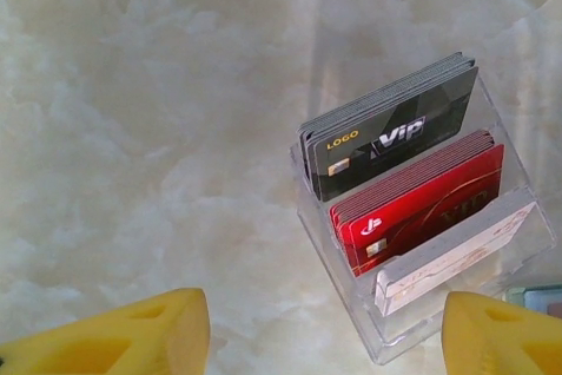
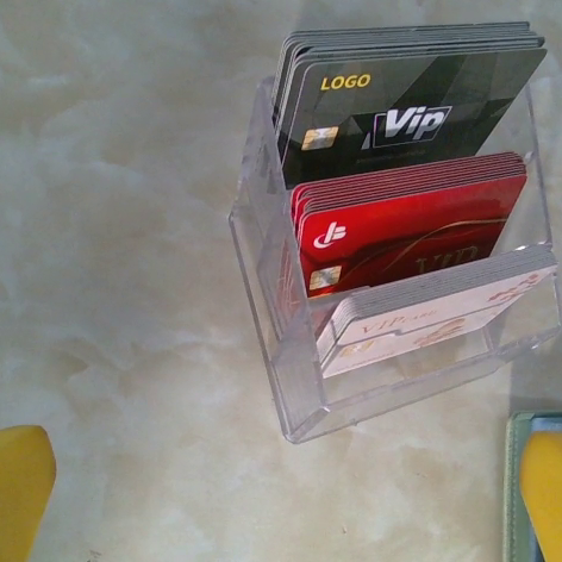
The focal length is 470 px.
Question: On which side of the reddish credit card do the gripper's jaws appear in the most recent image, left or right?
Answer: left

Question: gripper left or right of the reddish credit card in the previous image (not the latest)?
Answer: left

